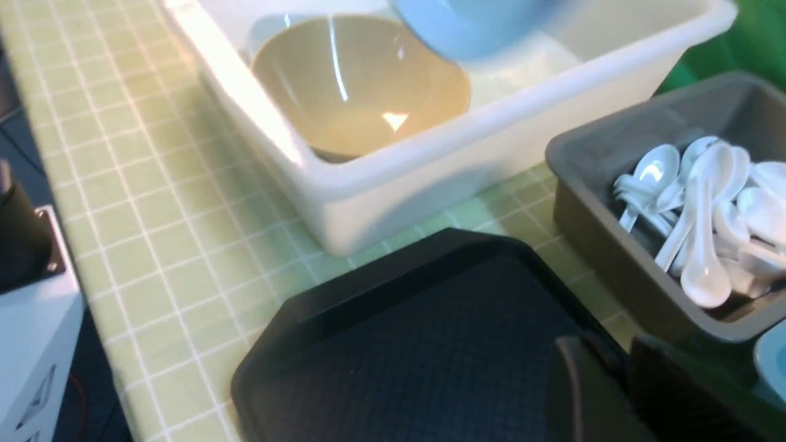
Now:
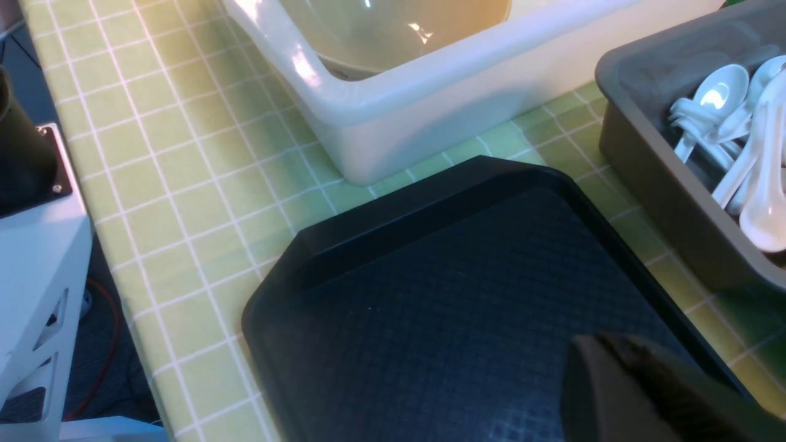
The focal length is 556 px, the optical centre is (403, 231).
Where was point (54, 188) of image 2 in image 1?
[48, 266]
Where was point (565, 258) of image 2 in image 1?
[530, 319]
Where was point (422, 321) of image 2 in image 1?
[401, 382]
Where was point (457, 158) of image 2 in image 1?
[428, 230]
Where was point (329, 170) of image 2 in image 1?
[311, 243]
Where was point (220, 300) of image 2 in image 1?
[209, 369]
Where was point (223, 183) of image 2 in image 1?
[212, 258]
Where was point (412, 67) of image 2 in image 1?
[388, 152]
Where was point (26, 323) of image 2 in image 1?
[17, 397]
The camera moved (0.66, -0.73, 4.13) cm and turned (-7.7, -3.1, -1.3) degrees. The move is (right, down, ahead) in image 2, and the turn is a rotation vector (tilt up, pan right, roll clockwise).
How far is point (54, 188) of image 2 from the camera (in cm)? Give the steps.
In image 1: (48, 266)
Lens distortion: small
With the camera's turn undone = (48, 266) rotated by (7.7, 3.1, 1.3) degrees = (89, 184)
Shift in x = 89 − 54 = 35 px
Pixels from centre = 89 − 403 = -314 px
Depth = (focal length × move right − pixels from centre × move ahead) ÷ shift = (556 × 0.66 − (-314) × 4.13) ÷ 35 = (366.96 − (-1296.82)) ÷ 35 = 1663.78 ÷ 35 = 47.5 cm
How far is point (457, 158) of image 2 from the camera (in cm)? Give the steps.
In image 1: (428, 230)
Lens distortion: small
With the camera's turn undone = (428, 230) rotated by (7.7, 3.1, 1.3) degrees = (460, 156)
Shift in x = 460 − 457 = 3 px, too small to triangulate
Estimated depth ≈ 47.9 cm
